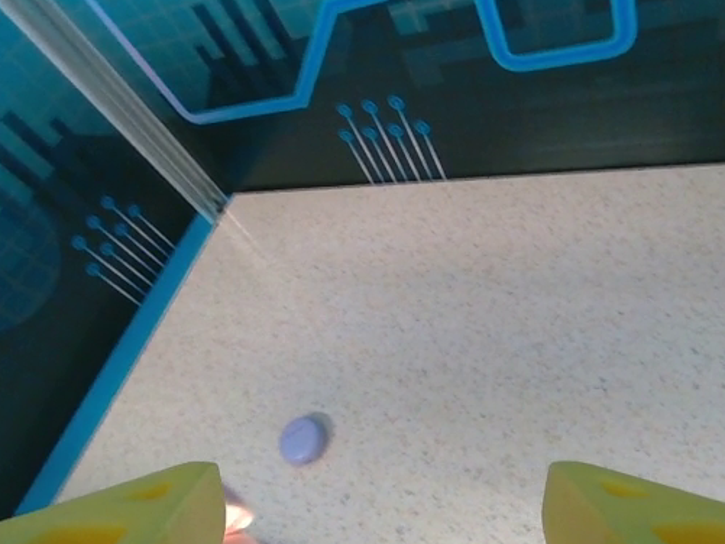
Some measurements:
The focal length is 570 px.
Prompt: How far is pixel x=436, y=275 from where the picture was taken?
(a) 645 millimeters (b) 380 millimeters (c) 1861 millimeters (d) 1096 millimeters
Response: a

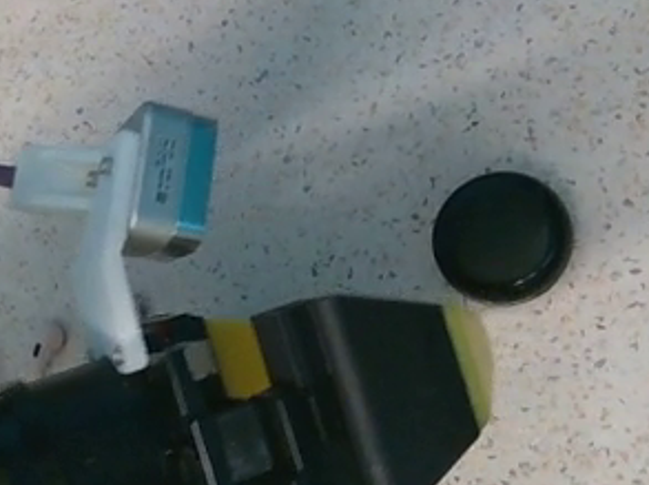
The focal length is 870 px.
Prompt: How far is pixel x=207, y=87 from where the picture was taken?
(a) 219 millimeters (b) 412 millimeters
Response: b

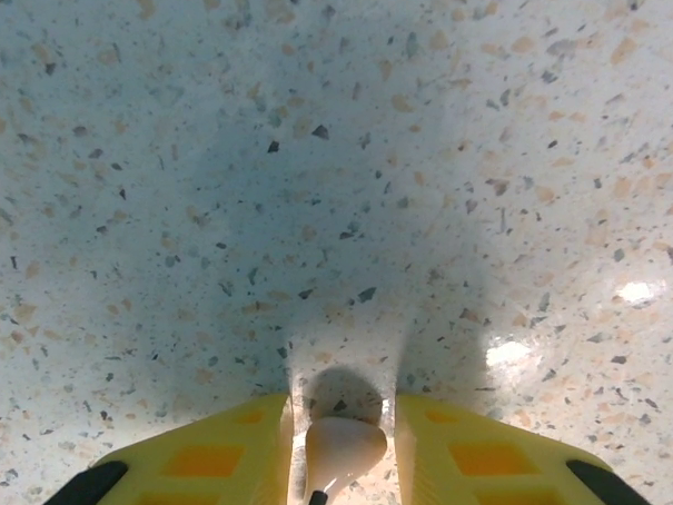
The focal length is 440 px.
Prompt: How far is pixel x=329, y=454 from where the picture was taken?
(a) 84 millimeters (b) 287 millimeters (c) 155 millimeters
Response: a

